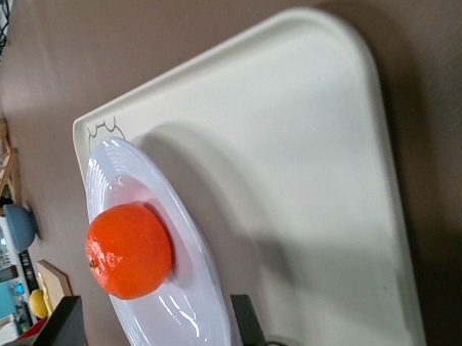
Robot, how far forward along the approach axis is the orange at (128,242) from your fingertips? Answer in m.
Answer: 0.127
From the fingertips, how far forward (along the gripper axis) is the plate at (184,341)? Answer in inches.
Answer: 5.8
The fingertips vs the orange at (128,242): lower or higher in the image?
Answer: lower
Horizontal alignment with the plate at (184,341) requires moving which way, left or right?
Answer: right
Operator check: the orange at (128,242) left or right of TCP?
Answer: left
